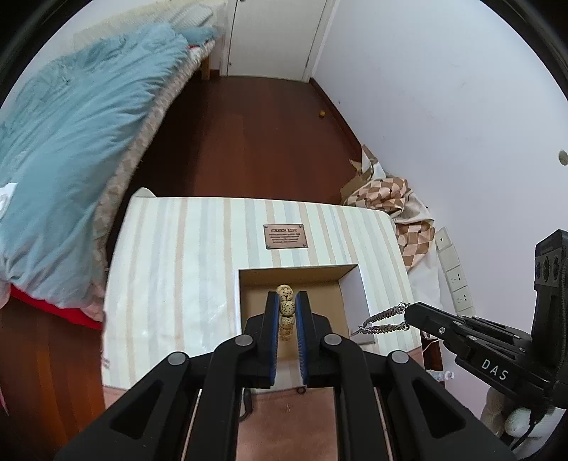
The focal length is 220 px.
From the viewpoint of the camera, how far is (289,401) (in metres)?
0.255

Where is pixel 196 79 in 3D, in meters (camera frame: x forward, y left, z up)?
(1.566, 0.870, 1.577)

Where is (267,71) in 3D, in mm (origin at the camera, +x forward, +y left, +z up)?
(1729, 184, 1733)

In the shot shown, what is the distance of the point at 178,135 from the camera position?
3.640 feet

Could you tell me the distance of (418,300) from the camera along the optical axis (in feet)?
2.177

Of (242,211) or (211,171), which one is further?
(211,171)

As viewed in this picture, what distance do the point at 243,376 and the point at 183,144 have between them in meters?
1.316

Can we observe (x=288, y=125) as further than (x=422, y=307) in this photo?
Yes

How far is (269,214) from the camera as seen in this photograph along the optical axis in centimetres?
40.4

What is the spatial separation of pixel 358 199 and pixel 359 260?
1.535 ft

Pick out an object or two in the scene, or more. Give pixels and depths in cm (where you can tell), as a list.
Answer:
- striped jewelry box [177,269]: 31.7 cm
- blue quilt [71,142]
- chain [381,321]
- tan speckled bead bracelet [285,308]
- small brown plaque [285,236]: 38.9 cm

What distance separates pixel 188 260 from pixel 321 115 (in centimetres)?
161.8

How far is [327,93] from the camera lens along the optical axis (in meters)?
1.626

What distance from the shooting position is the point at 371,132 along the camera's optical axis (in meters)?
1.150

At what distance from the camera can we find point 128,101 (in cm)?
36.7

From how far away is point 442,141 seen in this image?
2.193ft

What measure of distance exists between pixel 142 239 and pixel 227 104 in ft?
4.837
